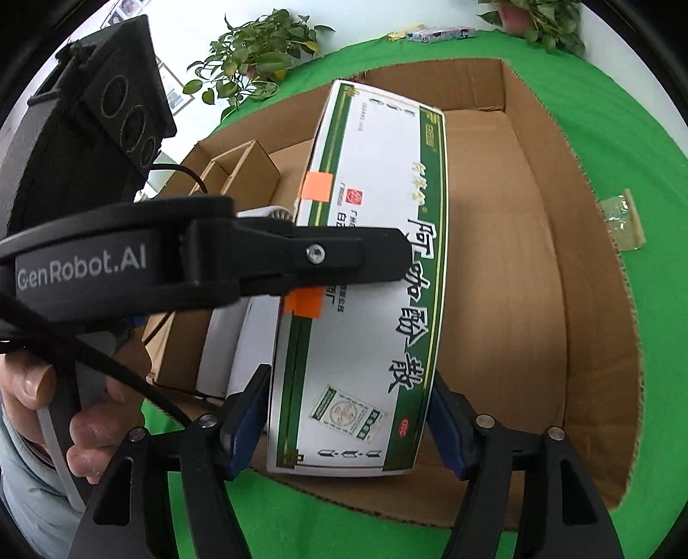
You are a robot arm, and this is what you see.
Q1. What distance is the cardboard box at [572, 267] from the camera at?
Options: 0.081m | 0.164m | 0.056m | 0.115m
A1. 0.115m

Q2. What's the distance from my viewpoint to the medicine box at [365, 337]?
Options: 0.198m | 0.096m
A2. 0.096m

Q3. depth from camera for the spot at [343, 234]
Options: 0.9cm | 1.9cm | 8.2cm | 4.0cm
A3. 8.2cm

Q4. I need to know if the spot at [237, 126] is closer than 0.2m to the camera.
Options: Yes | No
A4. No

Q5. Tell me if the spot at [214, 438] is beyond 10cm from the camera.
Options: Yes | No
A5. No

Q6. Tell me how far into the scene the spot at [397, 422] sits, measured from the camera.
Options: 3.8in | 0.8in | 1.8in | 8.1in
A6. 3.8in

